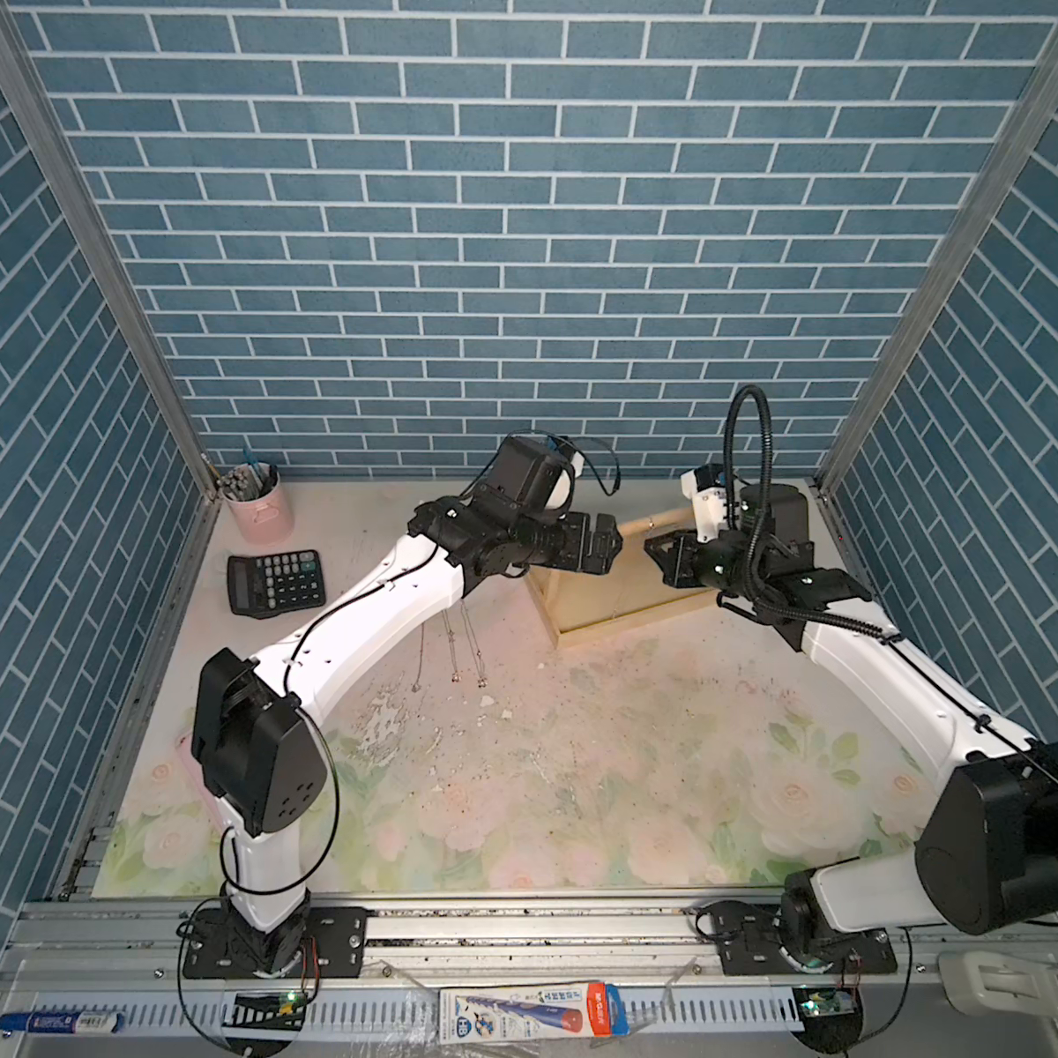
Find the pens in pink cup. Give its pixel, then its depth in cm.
(243, 481), 98.9 cm
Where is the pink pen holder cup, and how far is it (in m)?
(269, 519), 1.076 m
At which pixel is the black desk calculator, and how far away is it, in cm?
(271, 584), 105.2 cm
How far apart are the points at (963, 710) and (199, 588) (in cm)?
102.8
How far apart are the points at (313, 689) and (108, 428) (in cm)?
70.5
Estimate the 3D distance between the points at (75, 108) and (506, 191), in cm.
53.3
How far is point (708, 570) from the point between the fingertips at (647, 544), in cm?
12.6
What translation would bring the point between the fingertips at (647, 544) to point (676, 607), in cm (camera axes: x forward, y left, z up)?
16.7, -8.5, -10.1
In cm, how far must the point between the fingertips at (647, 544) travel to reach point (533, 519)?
24.2
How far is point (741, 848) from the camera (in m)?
0.828
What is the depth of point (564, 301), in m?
0.982
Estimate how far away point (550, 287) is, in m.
0.966
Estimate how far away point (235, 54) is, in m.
0.747
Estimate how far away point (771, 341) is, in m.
1.043
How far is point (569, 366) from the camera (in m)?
1.071
